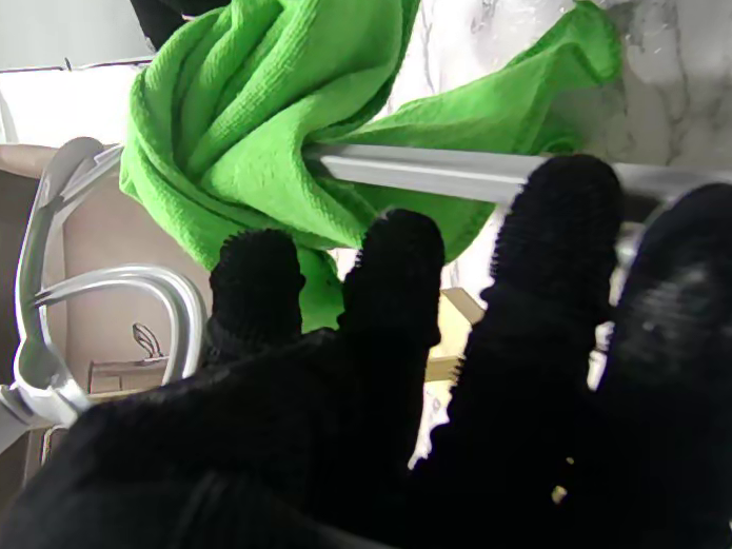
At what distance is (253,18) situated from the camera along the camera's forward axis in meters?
0.174

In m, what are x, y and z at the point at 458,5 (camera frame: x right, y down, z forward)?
(0.053, -0.157, 0.341)

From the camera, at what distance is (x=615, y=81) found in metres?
0.252

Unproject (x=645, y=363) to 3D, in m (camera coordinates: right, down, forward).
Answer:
(0.040, 0.013, 0.091)

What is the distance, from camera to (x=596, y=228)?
10.6cm

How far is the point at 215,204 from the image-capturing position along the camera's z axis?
186 millimetres

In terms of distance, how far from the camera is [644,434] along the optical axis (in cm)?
9.0

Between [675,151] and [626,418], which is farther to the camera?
[675,151]

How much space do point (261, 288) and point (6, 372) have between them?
639mm

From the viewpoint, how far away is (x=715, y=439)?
0.289ft

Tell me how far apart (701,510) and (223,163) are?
0.150 metres

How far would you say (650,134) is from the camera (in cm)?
24.2

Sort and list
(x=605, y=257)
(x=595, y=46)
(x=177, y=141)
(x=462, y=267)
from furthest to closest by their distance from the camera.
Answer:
(x=462, y=267) → (x=595, y=46) → (x=177, y=141) → (x=605, y=257)

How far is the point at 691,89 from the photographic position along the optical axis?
0.223 m

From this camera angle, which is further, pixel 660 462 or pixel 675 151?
pixel 675 151

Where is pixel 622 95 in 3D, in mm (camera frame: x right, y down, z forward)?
(105, -74, 250)

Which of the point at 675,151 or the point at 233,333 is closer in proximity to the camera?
the point at 233,333

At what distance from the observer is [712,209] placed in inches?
3.61

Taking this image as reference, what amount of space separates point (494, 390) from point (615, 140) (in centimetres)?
19.2

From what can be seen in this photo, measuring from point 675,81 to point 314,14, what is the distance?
0.472 ft

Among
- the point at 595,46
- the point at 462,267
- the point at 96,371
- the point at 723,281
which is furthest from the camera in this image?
the point at 96,371

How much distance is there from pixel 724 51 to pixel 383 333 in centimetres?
17.5
